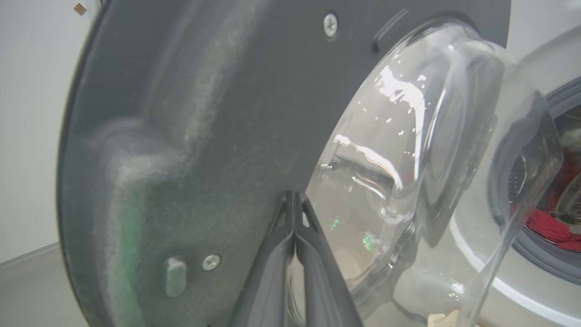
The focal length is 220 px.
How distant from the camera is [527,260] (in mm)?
348

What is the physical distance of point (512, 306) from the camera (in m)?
0.37

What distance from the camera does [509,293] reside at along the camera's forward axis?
37.1 cm

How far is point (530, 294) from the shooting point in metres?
0.35
